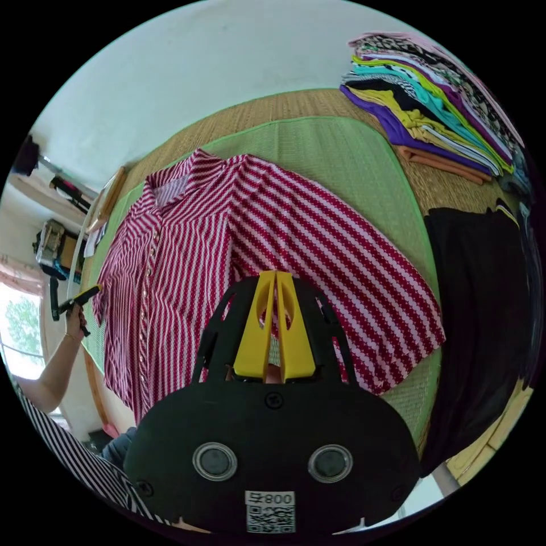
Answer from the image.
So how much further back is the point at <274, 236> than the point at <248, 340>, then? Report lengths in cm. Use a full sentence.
Behind the point at <248, 340>, at a greater camera distance, sits the point at <274, 236>, by 15.9 cm.
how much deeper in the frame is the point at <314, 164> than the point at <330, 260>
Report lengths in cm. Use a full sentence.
The point at <314, 164> sits deeper in the scene than the point at <330, 260>, by 4.8 cm.
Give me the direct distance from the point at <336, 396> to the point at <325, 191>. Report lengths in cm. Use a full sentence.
The vector from the point at <336, 396> to the point at <325, 191> has a length of 25.4 cm.
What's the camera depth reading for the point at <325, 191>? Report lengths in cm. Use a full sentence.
The distance from the camera to the point at <325, 191> comes out to 22.0 cm.
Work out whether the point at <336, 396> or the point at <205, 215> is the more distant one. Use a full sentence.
Of the point at <336, 396> and the point at <205, 215>, the more distant from the viewpoint is the point at <205, 215>.
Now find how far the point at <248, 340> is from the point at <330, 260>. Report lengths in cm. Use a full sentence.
The direct distance between the point at <330, 260> and the point at <248, 340> works out to 16.5 cm.
